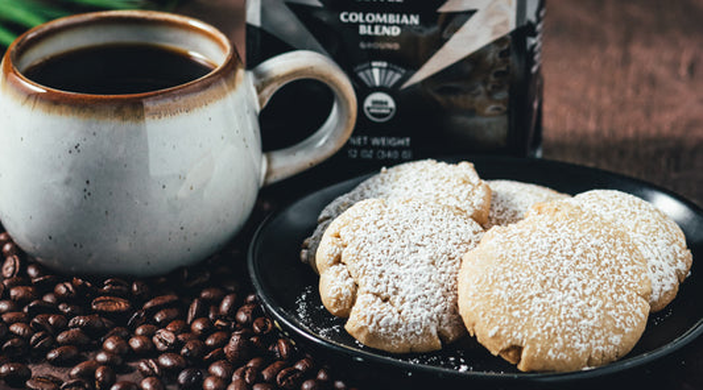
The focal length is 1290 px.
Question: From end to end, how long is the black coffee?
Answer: 0.074 m

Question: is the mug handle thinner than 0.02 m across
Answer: no

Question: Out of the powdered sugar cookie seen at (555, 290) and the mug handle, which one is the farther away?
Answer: the mug handle

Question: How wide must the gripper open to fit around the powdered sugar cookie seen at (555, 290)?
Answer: 0.063 m

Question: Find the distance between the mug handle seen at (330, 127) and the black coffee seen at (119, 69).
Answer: 0.087 m

